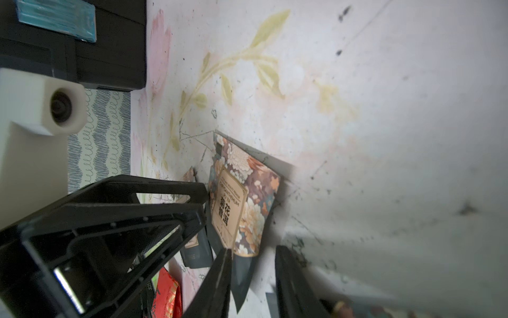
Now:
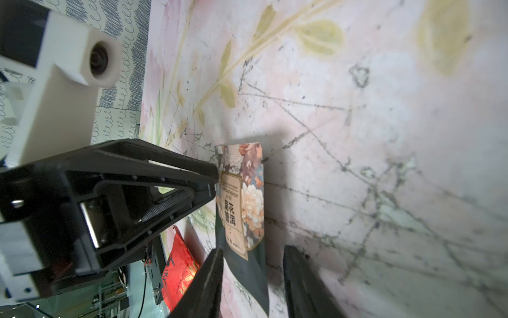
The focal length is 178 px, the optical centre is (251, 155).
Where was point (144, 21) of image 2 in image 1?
[127, 114]
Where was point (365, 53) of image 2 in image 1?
[213, 104]
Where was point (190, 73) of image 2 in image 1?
[157, 139]
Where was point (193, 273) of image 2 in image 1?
[174, 292]
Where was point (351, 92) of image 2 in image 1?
[213, 122]
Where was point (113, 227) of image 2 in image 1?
moved
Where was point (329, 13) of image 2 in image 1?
[201, 90]
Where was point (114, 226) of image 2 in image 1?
moved
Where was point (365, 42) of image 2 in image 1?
[212, 99]
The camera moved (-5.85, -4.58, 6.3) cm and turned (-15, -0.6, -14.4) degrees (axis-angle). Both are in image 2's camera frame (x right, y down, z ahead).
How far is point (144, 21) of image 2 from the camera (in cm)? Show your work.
In image 1: (127, 114)
Lens distortion: small, but non-square pixels can throw off triangulation
Estimated depth: about 38.7 cm
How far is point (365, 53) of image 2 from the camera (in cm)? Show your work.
In image 1: (213, 104)
Lens distortion: small, but non-square pixels can throw off triangulation
Estimated depth: about 6.9 cm
